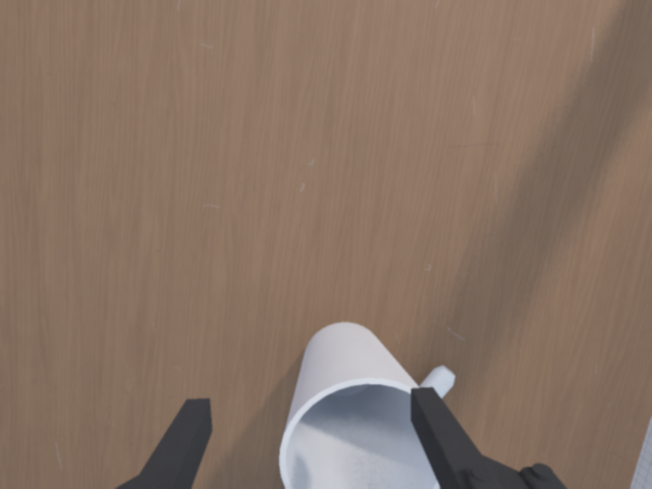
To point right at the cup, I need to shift 3.0 centimetres right and 8.7 centimetres down.
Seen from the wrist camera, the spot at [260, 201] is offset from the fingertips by 3.3 centimetres left.
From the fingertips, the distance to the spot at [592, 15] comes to 30.9 centimetres.
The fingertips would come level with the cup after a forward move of 12.6 centimetres.
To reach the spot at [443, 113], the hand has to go right.
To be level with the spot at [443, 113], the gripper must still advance 15.1 centimetres.
